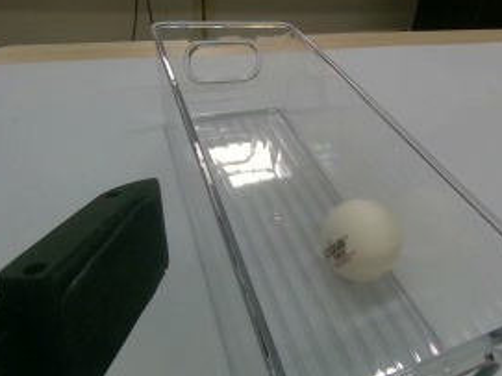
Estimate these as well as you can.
Across, is the ball bigger than 0.07 m? Answer yes or no.
Answer:
No.
Nearer to camera: the ball, or the bin?
Answer:
The ball, I think.
